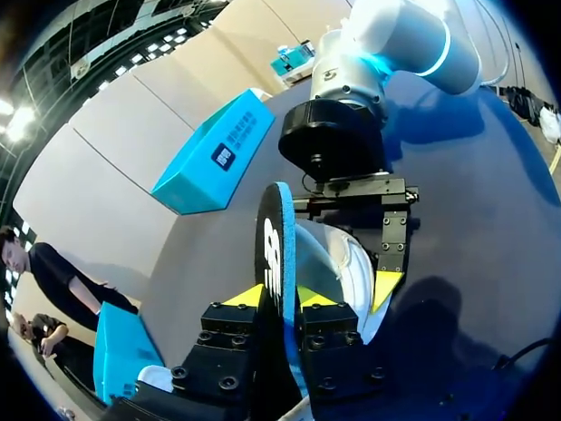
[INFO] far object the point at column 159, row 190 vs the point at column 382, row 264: the point at column 159, row 190
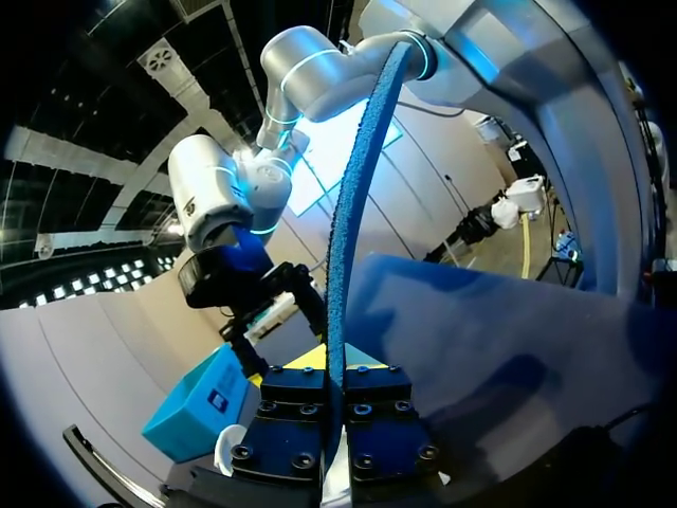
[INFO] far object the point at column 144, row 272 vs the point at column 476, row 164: the point at column 144, row 272
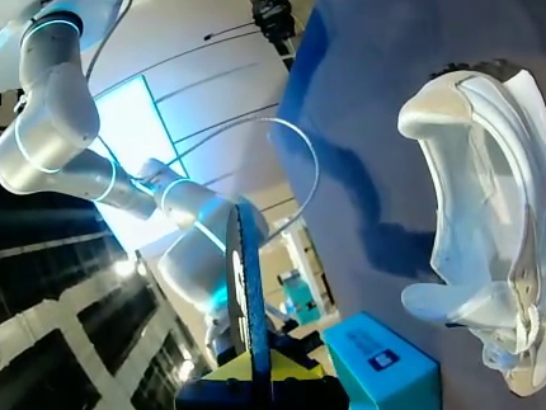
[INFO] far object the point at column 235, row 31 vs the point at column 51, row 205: the point at column 51, row 205
